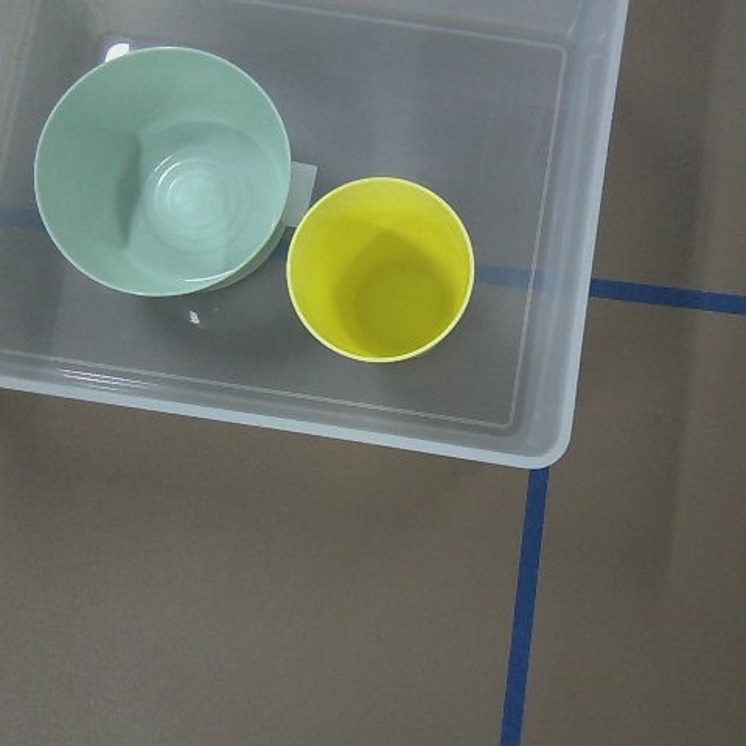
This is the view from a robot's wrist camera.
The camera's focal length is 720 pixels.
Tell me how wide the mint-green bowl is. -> 11.3 centimeters
